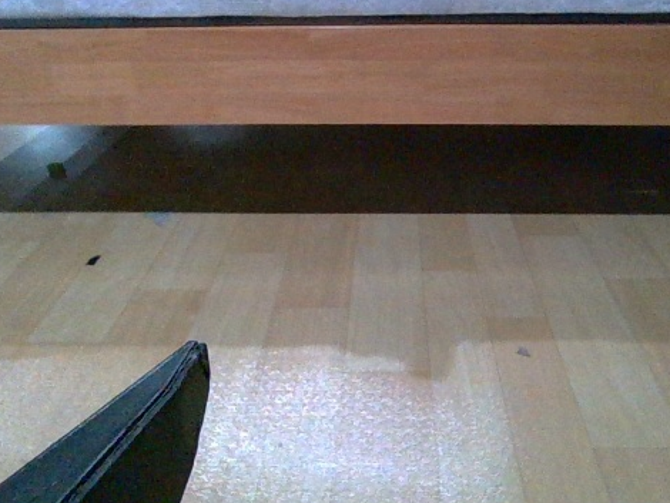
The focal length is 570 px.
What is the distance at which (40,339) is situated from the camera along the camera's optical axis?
3.147ft

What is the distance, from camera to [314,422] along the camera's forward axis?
78.1 centimetres

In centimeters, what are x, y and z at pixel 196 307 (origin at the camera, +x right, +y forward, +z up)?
(-23.7, 100.4, -9.5)

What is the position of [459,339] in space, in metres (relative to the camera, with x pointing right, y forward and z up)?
(0.199, 0.897, -0.141)

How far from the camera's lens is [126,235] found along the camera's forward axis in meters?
1.197

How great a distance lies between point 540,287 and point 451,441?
1.235 feet

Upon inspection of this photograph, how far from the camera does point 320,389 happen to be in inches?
32.75

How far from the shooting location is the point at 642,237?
108.0cm

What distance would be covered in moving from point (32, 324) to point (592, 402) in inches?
35.28

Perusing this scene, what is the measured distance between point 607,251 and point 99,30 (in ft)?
3.209

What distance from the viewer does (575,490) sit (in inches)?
25.69

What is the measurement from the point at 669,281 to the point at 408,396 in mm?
542

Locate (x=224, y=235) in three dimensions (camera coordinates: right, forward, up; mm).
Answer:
(-222, 1176, 32)

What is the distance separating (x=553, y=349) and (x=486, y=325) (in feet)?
0.366

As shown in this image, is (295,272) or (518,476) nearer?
(518,476)

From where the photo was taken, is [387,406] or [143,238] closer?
[387,406]

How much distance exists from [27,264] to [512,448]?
0.944 m

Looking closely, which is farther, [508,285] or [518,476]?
[508,285]

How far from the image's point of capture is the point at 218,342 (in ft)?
3.046

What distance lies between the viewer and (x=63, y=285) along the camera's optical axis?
3.522 ft

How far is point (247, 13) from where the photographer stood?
91.4cm
